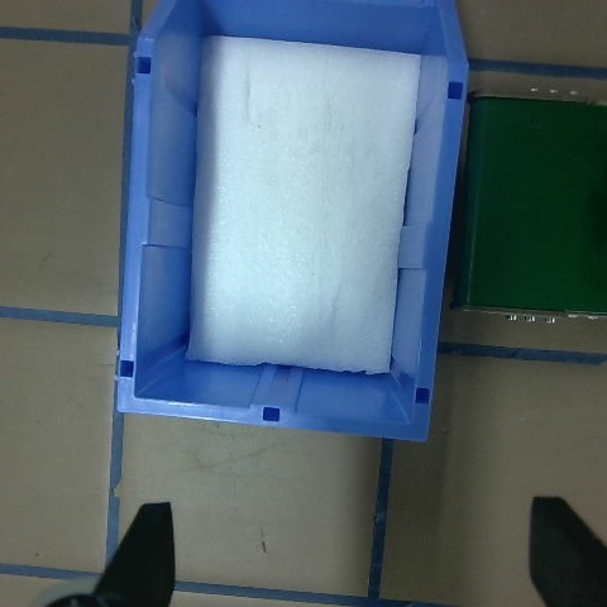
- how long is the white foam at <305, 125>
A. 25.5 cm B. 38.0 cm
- A. 25.5 cm
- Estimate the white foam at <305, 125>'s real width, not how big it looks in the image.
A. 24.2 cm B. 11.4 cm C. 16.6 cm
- C. 16.6 cm
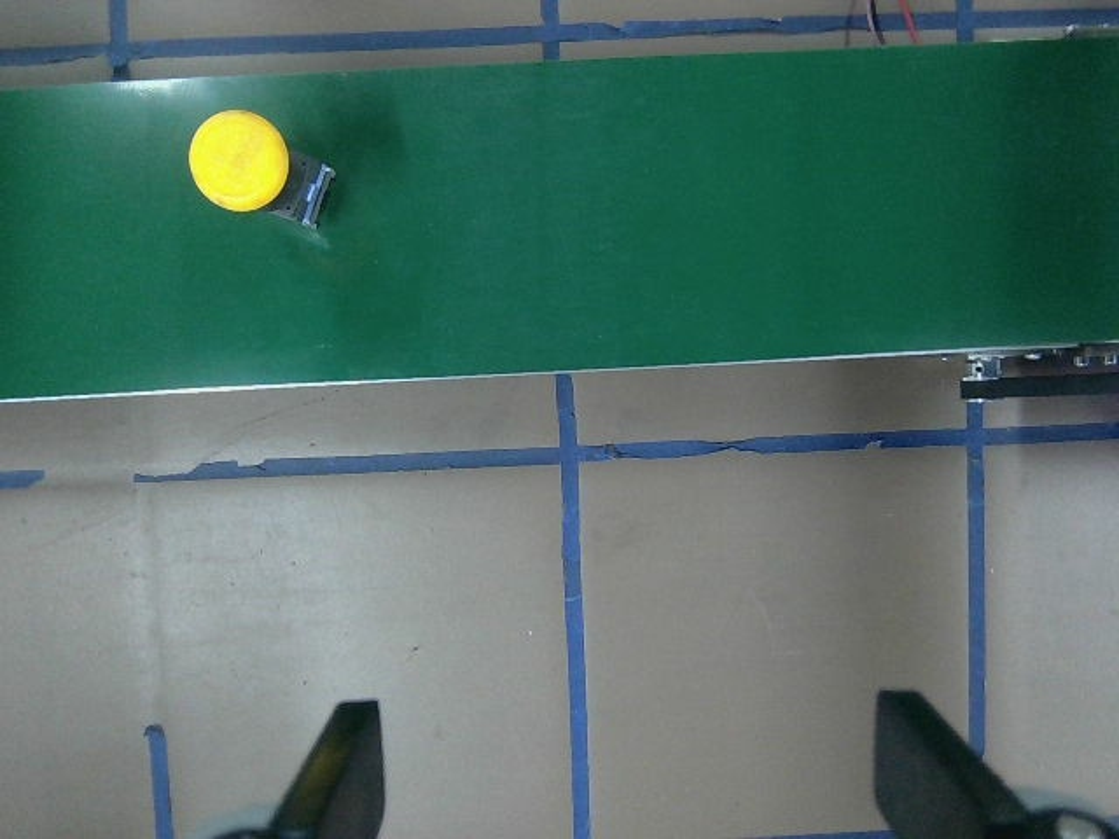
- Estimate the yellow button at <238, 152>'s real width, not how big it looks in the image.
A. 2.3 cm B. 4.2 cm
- B. 4.2 cm
